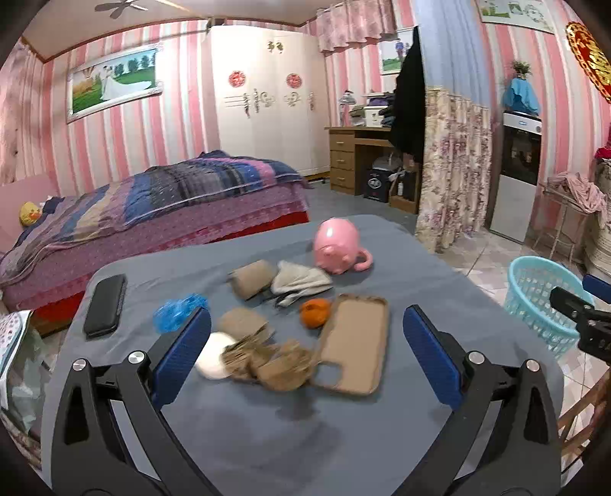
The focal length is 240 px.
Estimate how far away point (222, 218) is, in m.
1.171
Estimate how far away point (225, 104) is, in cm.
215.2
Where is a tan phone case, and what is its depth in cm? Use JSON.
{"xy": [353, 340], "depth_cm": 26.2}
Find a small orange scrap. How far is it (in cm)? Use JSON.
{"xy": [315, 312], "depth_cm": 28.3}
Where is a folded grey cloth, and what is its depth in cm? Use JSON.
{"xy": [299, 281], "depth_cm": 34.2}
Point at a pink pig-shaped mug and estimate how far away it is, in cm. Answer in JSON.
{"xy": [340, 248], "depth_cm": 36.3}
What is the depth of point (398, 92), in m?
1.433
